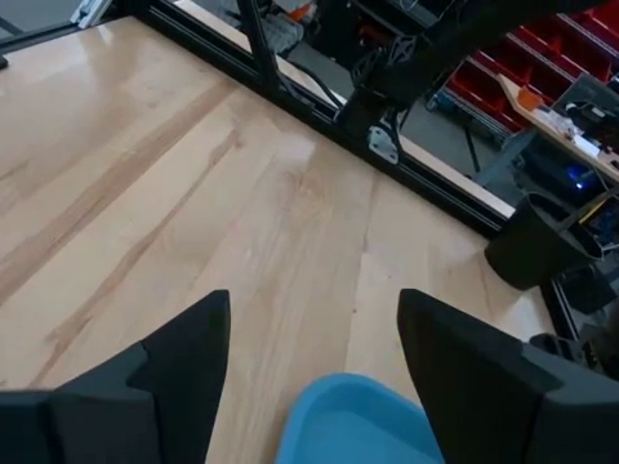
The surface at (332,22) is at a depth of 337.0 cm.
